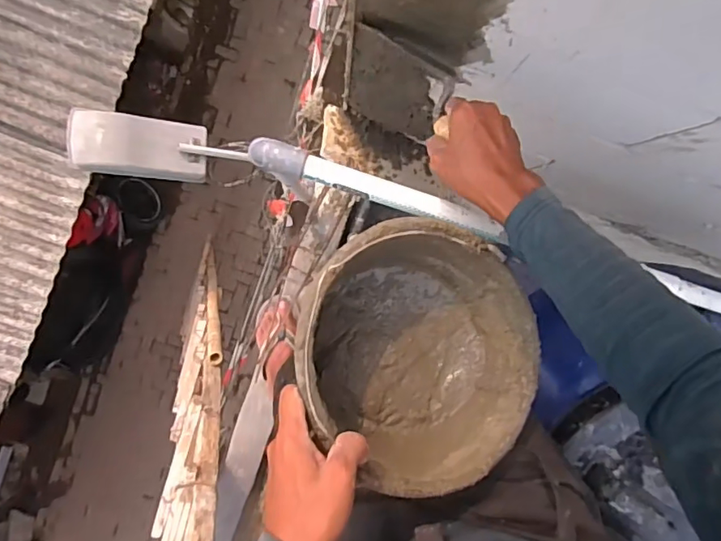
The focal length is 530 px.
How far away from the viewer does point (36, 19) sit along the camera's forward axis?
1.954 m

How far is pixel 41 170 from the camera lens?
2.014 metres

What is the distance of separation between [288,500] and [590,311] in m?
0.282

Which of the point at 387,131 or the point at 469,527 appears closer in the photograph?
the point at 469,527

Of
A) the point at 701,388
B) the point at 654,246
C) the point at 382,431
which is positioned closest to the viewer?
the point at 701,388

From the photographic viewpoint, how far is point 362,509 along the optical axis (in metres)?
0.615

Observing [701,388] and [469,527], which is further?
[469,527]

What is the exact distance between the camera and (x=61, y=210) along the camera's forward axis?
2012 millimetres

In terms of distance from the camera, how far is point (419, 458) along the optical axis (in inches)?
20.92

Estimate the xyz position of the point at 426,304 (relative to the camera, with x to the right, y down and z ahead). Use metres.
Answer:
(0.074, 0.039, 0.594)

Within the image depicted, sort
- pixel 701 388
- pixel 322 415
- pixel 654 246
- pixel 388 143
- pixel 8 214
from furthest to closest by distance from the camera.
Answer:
pixel 8 214 → pixel 654 246 → pixel 388 143 → pixel 322 415 → pixel 701 388

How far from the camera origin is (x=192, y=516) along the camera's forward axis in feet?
3.648

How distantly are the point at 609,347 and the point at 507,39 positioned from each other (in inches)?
12.76

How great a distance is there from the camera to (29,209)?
205.1 centimetres

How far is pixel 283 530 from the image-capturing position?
1.275ft

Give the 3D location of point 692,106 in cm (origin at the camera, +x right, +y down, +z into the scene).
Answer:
(34.7, -17.1, 55.4)

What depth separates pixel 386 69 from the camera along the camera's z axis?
0.774 meters

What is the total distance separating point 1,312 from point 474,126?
2155mm

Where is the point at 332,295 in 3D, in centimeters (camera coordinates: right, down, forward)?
(-3.0, 2.7, 57.3)

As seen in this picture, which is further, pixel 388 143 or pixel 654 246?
pixel 654 246

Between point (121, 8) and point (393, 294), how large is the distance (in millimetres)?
1959

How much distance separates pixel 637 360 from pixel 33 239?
2.234 m

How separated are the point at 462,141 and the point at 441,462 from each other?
31.2 cm
